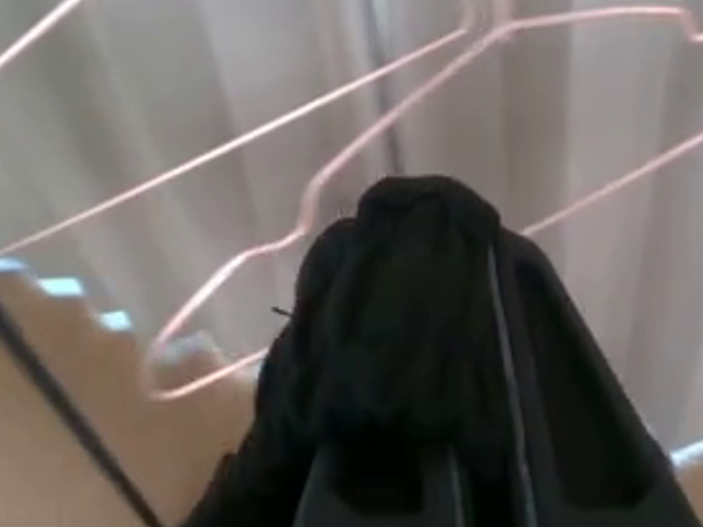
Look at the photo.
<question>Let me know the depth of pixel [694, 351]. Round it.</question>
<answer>Around 108 centimeters</answer>
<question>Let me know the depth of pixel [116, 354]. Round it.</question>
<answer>Around 172 centimeters</answer>
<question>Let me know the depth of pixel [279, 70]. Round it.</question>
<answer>Around 99 centimeters</answer>
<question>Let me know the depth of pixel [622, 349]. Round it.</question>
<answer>Around 118 centimeters</answer>
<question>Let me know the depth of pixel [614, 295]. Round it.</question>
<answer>Around 110 centimeters</answer>
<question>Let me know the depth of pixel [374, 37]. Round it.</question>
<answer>Around 87 centimeters</answer>
